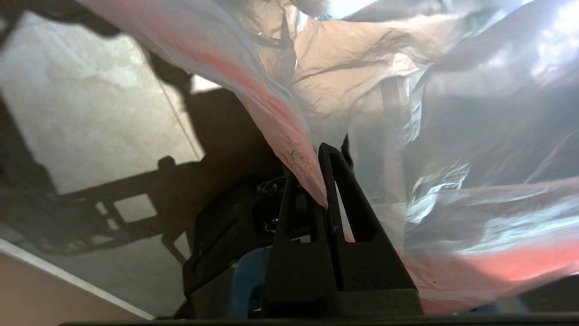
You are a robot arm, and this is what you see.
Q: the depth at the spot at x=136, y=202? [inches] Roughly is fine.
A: 24 inches
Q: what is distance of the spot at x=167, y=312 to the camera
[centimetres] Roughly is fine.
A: 91 centimetres
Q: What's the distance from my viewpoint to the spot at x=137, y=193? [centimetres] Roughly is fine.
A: 60 centimetres
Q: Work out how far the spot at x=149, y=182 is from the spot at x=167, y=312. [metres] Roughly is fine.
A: 0.54 metres
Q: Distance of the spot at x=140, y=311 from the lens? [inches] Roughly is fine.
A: 34 inches
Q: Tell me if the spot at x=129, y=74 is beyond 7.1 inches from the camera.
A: yep
